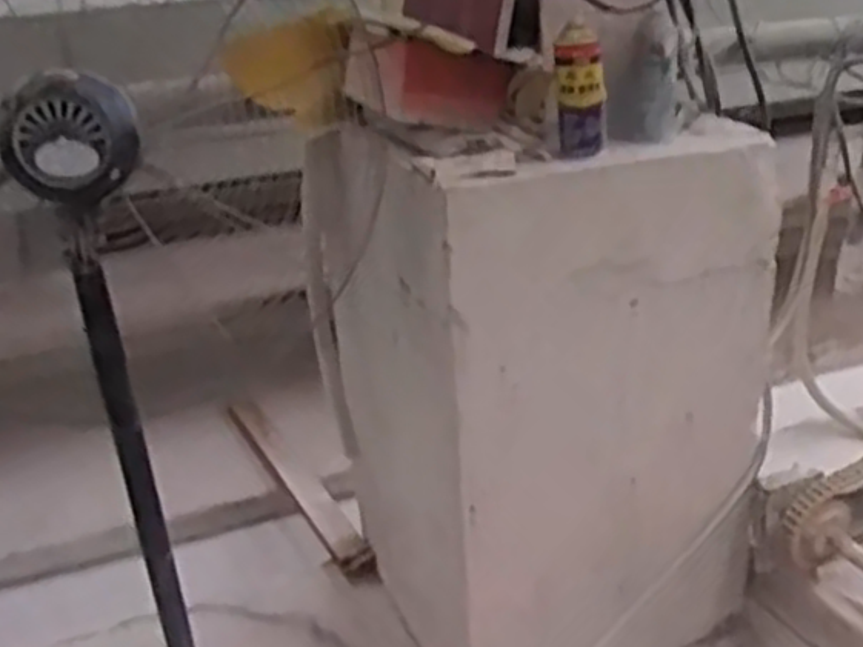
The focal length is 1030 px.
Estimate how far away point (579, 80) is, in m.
1.385
